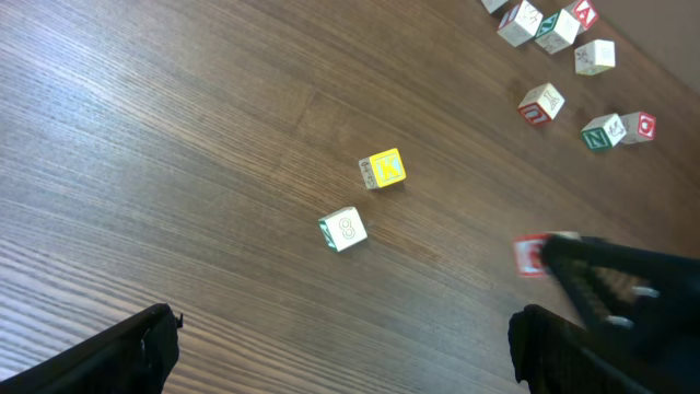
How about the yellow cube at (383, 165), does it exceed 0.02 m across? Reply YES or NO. YES
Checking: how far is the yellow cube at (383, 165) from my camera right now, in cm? Its depth is about 32.1 cm.
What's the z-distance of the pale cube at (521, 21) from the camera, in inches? 14.8 in, roughly.
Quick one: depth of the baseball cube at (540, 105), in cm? 38.0 cm, roughly.
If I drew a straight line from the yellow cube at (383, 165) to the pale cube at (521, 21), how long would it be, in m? Best guess: 0.228 m.
